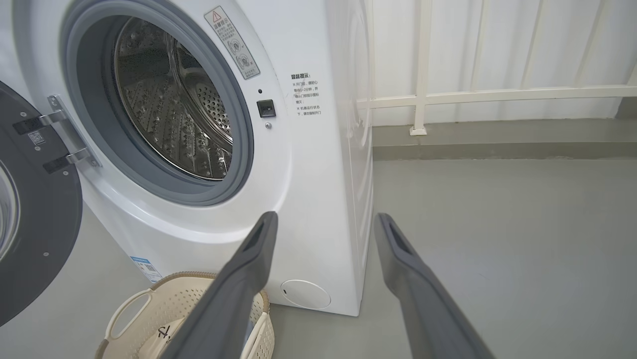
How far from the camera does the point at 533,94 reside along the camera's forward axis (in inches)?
36.31

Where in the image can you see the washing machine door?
(30, 224)

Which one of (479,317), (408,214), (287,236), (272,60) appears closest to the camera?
(272,60)

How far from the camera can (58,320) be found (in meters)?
0.625

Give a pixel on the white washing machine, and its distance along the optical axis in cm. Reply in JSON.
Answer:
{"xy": [319, 164], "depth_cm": 32.5}

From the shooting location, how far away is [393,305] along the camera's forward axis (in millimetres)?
535

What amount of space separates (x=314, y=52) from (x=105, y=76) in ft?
1.303

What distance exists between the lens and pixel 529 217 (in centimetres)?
68.6

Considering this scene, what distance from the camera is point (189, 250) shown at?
0.522 metres

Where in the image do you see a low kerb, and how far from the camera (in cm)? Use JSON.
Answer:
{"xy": [498, 144], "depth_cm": 96.2}

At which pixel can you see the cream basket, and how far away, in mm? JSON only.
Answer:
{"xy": [144, 309], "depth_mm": 490}

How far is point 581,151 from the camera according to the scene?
88.4 centimetres

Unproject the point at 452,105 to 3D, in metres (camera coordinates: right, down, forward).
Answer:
(0.618, -0.322, 1.127)

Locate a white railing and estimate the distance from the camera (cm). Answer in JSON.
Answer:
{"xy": [472, 95], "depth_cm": 98.4}

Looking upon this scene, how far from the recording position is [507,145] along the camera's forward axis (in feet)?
3.131

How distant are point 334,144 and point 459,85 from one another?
97.1 cm

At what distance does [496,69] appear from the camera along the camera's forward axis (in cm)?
95.0

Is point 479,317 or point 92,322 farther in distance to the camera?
point 92,322

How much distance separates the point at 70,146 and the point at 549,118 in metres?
1.597

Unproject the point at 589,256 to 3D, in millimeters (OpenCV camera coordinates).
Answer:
(641, 187, 549)

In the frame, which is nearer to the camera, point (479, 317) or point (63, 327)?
point (479, 317)

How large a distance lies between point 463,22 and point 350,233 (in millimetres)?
973
